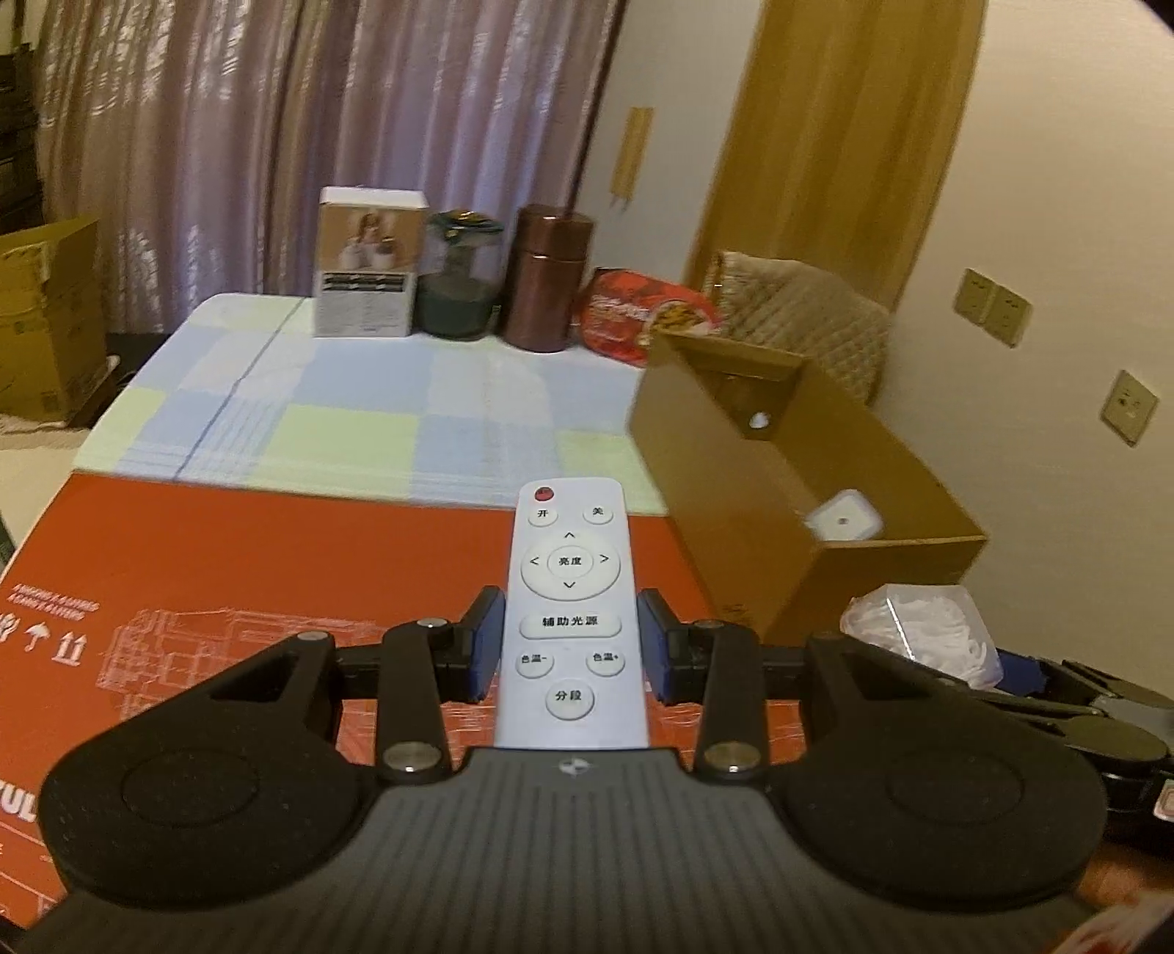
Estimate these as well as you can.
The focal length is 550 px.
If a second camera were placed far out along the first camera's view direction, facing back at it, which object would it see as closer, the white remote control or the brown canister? The brown canister.
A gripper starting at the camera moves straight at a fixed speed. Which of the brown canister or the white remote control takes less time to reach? The white remote control.
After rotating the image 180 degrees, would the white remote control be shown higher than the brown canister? Yes.
